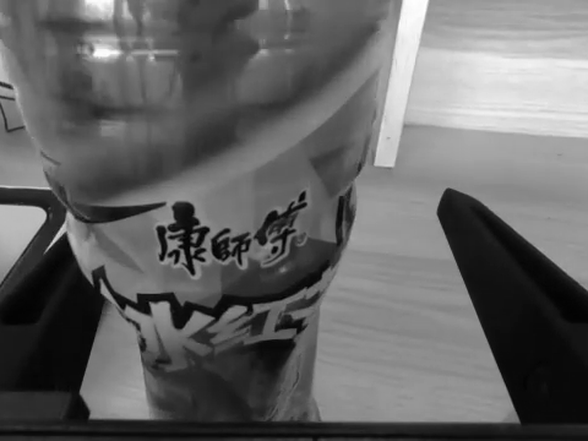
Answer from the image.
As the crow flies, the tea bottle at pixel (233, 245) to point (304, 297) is 19 mm.
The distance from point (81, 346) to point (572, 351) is 95 mm.
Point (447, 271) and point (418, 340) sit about 61 mm from each other.
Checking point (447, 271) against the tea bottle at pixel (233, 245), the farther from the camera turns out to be point (447, 271).
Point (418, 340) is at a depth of 221 mm.
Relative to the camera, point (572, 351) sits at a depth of 74 mm.
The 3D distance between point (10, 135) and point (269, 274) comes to 490 mm.
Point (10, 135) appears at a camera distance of 425 mm.
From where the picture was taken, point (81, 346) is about 84 mm away.
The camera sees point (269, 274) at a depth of 64 mm.
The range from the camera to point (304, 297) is 72 mm.
